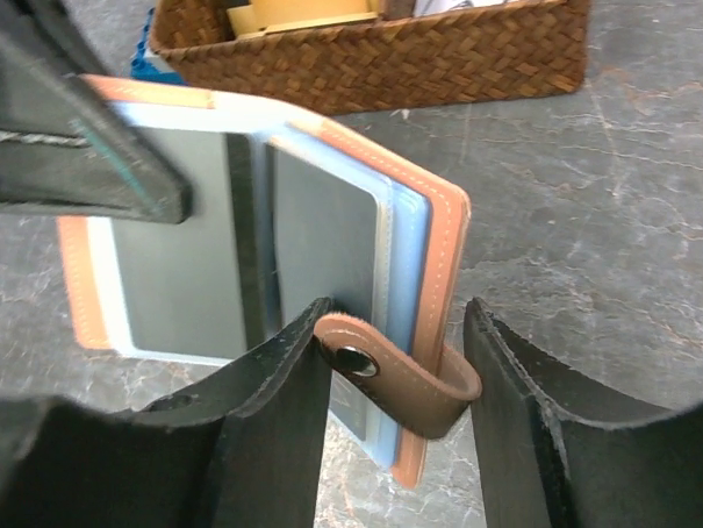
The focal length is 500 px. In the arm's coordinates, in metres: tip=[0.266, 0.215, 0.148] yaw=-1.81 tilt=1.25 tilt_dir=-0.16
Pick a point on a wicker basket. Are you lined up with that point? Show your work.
Wicker basket: pixel (500, 51)
Going straight down, the gripper lands at: (398, 306)
Offset right in the picture ≈ 0.035 m
Offset up in the picture ≈ 0.162 m
Picture right, in the arm's axes = (cos(yaw), sin(yaw)) = (cos(-1.81), sin(-1.81)) = (-0.237, -0.972)
Picture up, in the arm's axes = (-sin(yaw), cos(yaw)) = (0.972, -0.237)
Move = offset right × picture right + offset up × picture up = 0.035 × (-0.237, -0.972) + 0.162 × (0.972, -0.237) = (0.149, -0.072) m
Goal = tip + move = (0.266, 0.215) + (0.149, -0.072) = (0.415, 0.143) m
Length of the move = √(0.149² + (-0.072)²) = 0.165 m
Lined up (within 0.02 m)? 0.165 ≥ 0.02, so no
